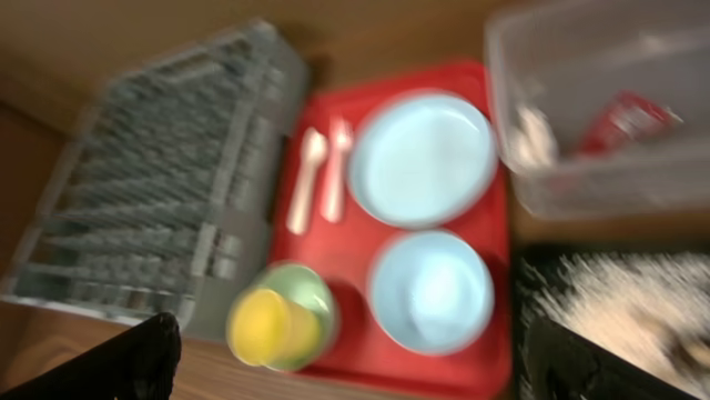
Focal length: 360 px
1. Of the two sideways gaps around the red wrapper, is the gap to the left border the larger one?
Yes.
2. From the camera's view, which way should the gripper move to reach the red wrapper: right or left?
Right.
